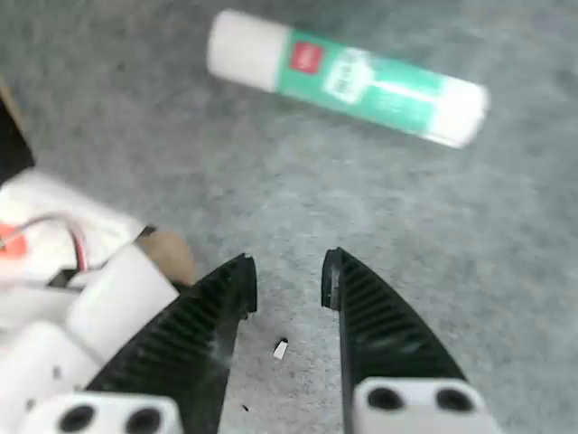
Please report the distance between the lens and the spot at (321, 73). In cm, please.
Maybe 13.1 centimetres.

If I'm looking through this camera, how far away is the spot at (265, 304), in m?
0.198 metres.

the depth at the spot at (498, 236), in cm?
Estimated at 15.4 centimetres.

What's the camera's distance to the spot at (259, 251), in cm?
That's 18.2 centimetres.

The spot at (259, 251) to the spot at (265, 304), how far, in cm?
~3.1 centimetres

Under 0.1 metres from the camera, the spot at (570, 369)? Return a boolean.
False

